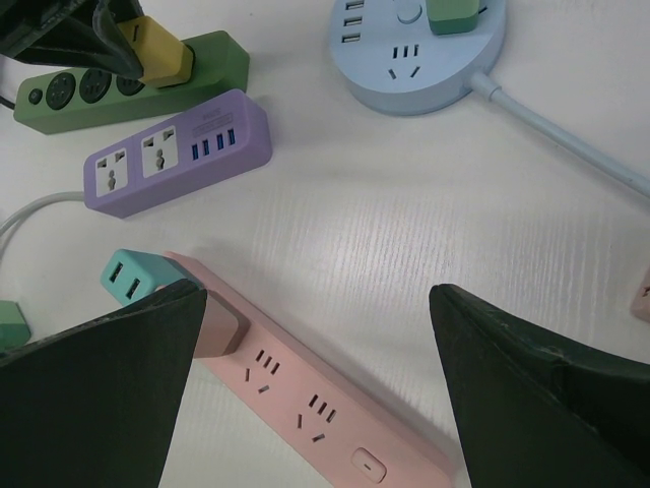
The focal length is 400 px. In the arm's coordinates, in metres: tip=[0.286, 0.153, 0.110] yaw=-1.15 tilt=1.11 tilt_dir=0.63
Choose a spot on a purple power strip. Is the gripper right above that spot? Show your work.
Purple power strip: at (215, 141)
Spot straight below the gripper: (383, 303)
Offset right in the image ≈ -0.109 m
Offset up in the image ≈ 0.111 m
Image right, in the arm's axes = (cos(yaw), sin(yaw)) = (cos(-1.15), sin(-1.15)) = (0.408, -0.913)
Image up, in the arm's axes = (-sin(yaw), cos(yaw)) = (0.913, 0.408)
Move = offset right * image right + offset up * image up = -0.109 * (0.408, -0.913) + 0.111 * (0.913, 0.408) = (0.057, 0.145) m
Target = tip + move = (0.286, 0.153) + (0.057, 0.145) = (0.343, 0.298) m
Distance to move = sqrt(0.057^2 + 0.145^2) = 0.156 m
Lined up (within 0.02 m)? 0.156 >= 0.02, so no
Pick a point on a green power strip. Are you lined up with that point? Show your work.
Green power strip: at (84, 99)
Spot straight below the gripper: (383, 303)
Offset right in the image ≈ -0.252 m
Offset up in the image ≈ 0.175 m
Image right, in the arm's axes = (cos(yaw), sin(yaw)) = (cos(-1.15), sin(-1.15)) = (0.408, -0.913)
Image up, in the arm's axes = (-sin(yaw), cos(yaw)) = (0.913, 0.408)
Move = offset right * image right + offset up * image up = -0.252 * (0.408, -0.913) + 0.175 * (0.913, 0.408) = (0.057, 0.301) m
Target = tip + move = (0.286, 0.153) + (0.057, 0.301) = (0.343, 0.454) m
Distance to move = sqrt(0.057^2 + 0.301^2) = 0.306 m
Lined up (within 0.02 m)? 0.306 >= 0.02, so no
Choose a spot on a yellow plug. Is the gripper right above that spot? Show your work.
Yellow plug: at (166, 58)
Spot straight below the gripper: (383, 303)
Offset right in the image ≈ -0.134 m
Offset up in the image ≈ 0.165 m
Image right, in the arm's axes = (cos(yaw), sin(yaw)) = (cos(-1.15), sin(-1.15)) = (0.408, -0.913)
Image up, in the arm's axes = (-sin(yaw), cos(yaw)) = (0.913, 0.408)
Move = offset right * image right + offset up * image up = -0.134 * (0.408, -0.913) + 0.165 * (0.913, 0.408) = (0.096, 0.190) m
Target = tip + move = (0.286, 0.153) + (0.096, 0.190) = (0.382, 0.343) m
Distance to move = sqrt(0.096^2 + 0.190^2) = 0.213 m
Lined up (within 0.02 m)? 0.213 >= 0.02, so no
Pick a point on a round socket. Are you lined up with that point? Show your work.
Round socket: at (62, 86)
Spot straight below the gripper: (383, 303)
Offset right in the image ≈ -0.284 m
Offset up in the image ≈ 0.195 m
Image right, in the arm's axes = (cos(yaw), sin(yaw)) = (cos(-1.15), sin(-1.15)) = (0.408, -0.913)
Image up, in the arm's axes = (-sin(yaw), cos(yaw)) = (0.913, 0.408)
Move = offset right * image right + offset up * image up = -0.284 * (0.408, -0.913) + 0.195 * (0.913, 0.408) = (0.062, 0.339) m
Target = tip + move = (0.286, 0.153) + (0.062, 0.339) = (0.348, 0.492) m
Distance to move = sqrt(0.062^2 + 0.339^2) = 0.345 m
Lined up (within 0.02 m)? 0.345 >= 0.02, so no
